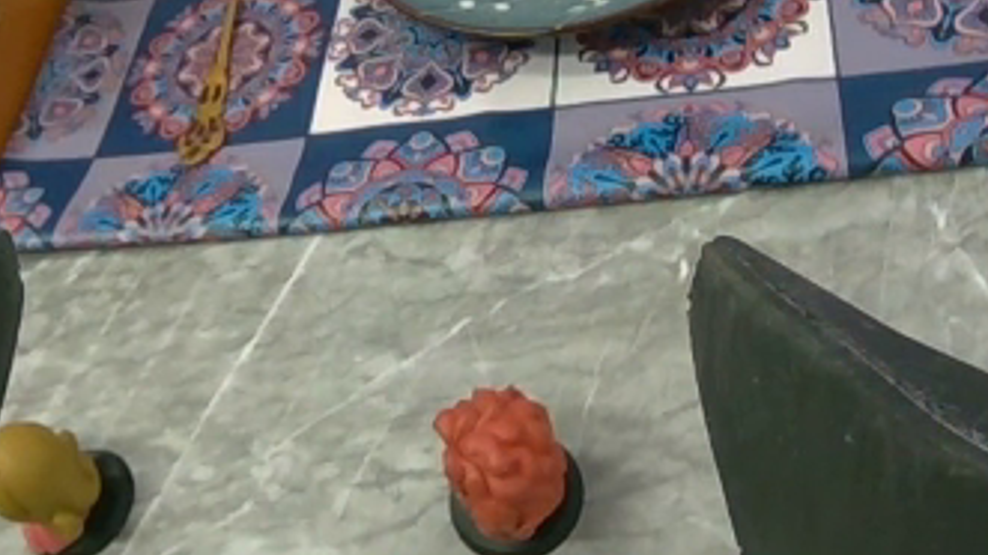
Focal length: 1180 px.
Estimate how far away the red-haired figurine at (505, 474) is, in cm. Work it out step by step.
Real span ≈ 4.1 cm
Endpoints: (448, 485), (574, 462)
Span in the image = √((574 - 448)² + (485 - 462)²) = 128 px
Depth = focal length · real span / span in the image = 1180 · 4.1 / 128 = 37.8 cm
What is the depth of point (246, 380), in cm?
47.4
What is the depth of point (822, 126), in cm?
45.2
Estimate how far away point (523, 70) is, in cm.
52.8
